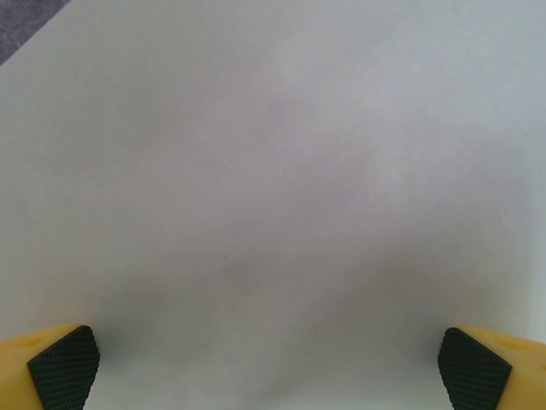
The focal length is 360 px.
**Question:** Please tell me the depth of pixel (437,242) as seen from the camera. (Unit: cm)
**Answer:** 9 centimetres.

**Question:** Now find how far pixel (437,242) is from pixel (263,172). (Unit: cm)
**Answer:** 5 centimetres.

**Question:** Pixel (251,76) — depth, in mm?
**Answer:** 83 millimetres.

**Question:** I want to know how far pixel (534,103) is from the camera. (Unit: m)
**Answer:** 0.09 metres.

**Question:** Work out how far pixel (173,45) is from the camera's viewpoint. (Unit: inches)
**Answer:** 3 inches.

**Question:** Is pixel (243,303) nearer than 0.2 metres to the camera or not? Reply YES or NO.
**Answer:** YES.

